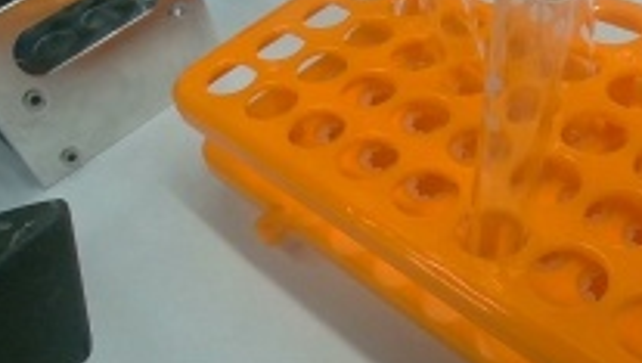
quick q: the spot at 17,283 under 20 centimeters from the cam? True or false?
True.
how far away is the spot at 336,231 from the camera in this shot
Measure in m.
Roughly 0.205 meters from the viewpoint.
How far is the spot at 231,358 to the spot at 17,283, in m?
Estimated: 0.145 meters.
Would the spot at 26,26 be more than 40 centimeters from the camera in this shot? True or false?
False.
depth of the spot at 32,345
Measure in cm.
It's roughly 7.8 centimeters from the lens.
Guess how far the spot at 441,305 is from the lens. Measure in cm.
It's roughly 18.0 centimeters from the lens.
